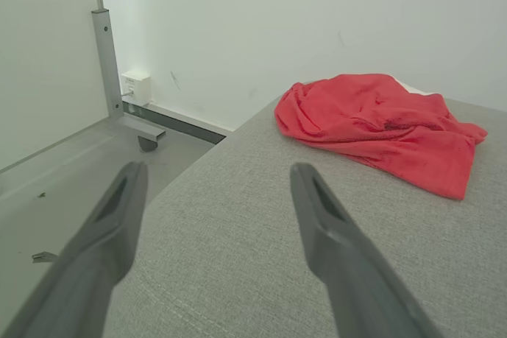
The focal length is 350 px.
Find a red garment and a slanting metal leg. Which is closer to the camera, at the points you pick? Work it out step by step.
Red garment: at (386, 127), depth ≈ 36.0 cm
Slanting metal leg: at (148, 131), depth ≈ 96.8 cm
Compare the depths: 36.0 < 96.8
Closer to the camera: red garment
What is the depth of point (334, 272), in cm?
7.6
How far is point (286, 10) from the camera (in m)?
0.765
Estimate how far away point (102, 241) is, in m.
0.076
